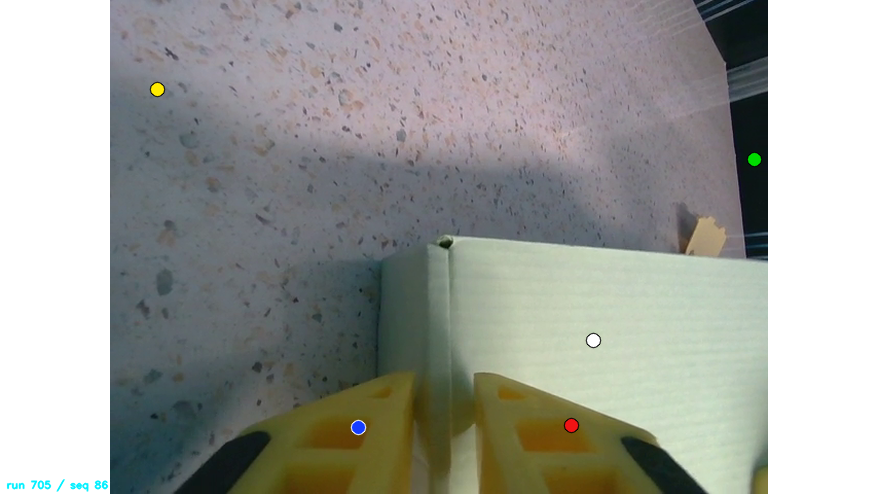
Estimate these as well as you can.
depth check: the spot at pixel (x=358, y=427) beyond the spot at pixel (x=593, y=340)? No.
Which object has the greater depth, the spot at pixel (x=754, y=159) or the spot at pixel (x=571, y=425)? spot at pixel (x=754, y=159)
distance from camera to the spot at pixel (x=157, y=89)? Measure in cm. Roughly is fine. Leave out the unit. 9
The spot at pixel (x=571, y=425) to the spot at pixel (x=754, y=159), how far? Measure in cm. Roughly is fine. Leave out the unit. 77
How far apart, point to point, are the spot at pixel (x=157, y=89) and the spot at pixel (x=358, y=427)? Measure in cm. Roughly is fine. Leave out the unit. 9
